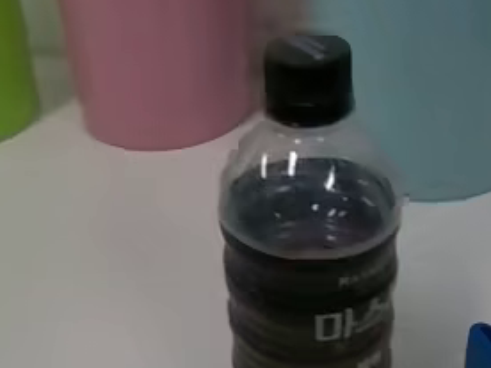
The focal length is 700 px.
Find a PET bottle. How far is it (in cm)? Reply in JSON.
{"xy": [310, 265], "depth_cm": 23.8}
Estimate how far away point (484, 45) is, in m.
0.408
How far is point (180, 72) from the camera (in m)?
0.527
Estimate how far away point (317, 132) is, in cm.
23.3
